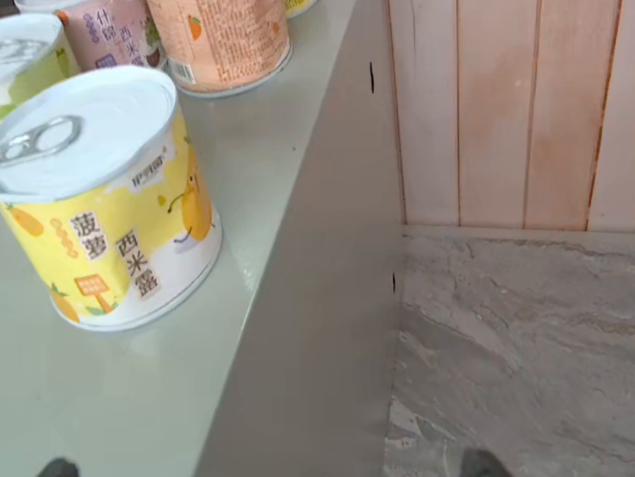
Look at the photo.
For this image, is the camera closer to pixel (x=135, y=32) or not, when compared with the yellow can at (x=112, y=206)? nope
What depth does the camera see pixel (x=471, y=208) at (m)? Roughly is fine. about 0.72m
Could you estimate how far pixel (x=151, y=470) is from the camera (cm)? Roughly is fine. about 17cm
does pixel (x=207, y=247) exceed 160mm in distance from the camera yep
